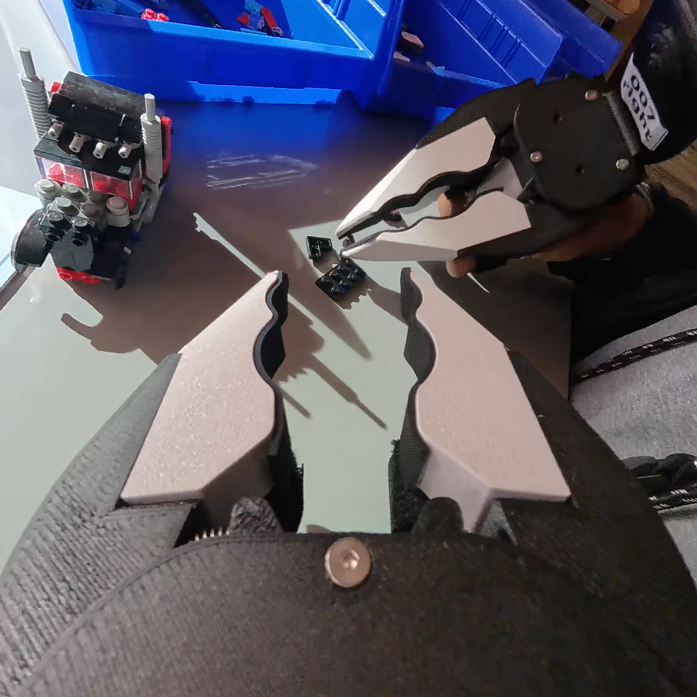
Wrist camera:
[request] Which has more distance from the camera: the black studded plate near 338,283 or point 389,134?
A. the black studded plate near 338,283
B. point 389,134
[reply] B.
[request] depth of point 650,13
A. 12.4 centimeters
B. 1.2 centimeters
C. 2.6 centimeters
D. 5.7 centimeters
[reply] A.
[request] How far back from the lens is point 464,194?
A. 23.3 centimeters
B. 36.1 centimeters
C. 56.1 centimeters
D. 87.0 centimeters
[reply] A.
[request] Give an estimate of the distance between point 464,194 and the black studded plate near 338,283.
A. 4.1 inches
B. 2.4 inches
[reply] A.
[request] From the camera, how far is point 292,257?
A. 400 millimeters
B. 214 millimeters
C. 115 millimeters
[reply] B.
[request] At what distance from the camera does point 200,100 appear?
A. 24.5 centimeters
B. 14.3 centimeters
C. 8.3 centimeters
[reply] A.
